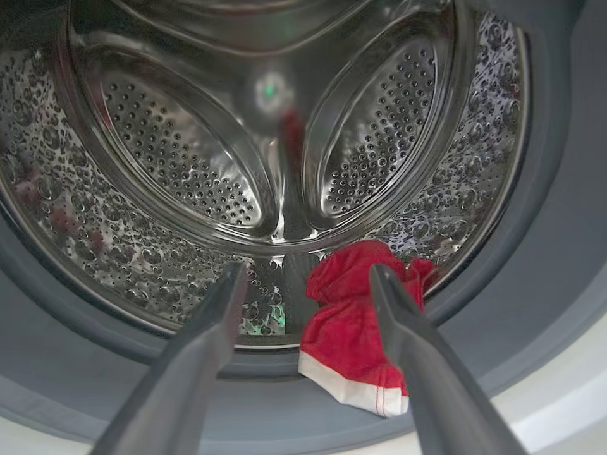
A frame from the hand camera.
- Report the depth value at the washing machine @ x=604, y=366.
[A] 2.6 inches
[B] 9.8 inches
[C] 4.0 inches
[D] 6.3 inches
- [D] 6.3 inches
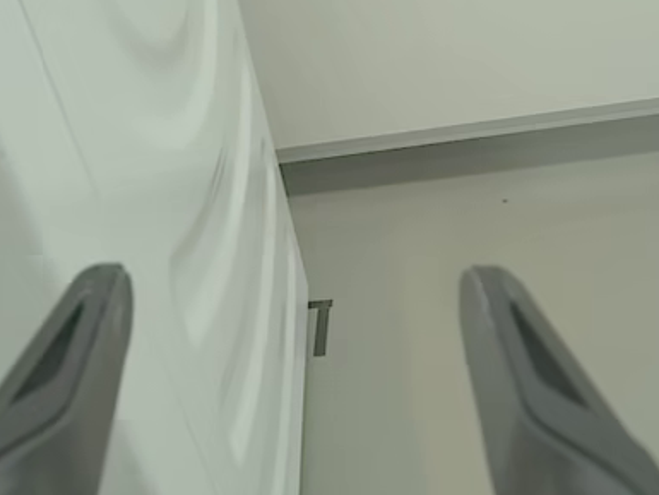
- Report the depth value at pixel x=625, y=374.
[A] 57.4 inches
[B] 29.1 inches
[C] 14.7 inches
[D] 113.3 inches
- [B] 29.1 inches
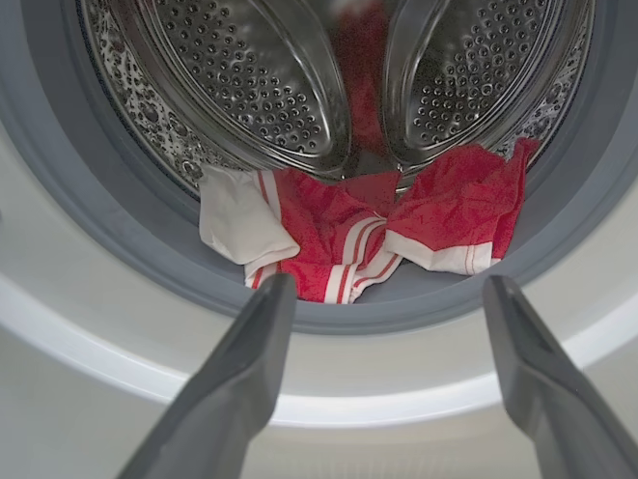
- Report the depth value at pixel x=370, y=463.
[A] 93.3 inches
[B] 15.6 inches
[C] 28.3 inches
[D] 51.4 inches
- [B] 15.6 inches
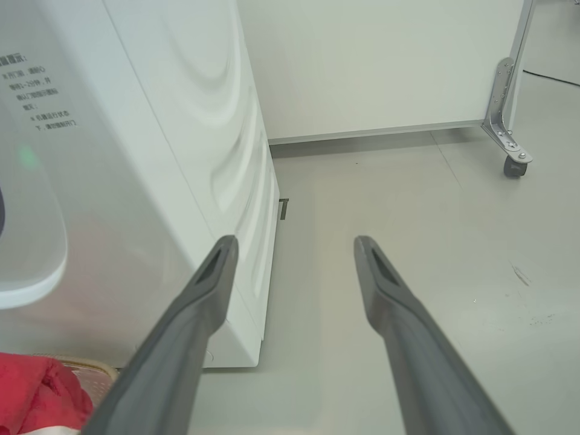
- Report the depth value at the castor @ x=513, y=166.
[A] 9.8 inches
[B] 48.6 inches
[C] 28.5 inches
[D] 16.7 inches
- [C] 28.5 inches
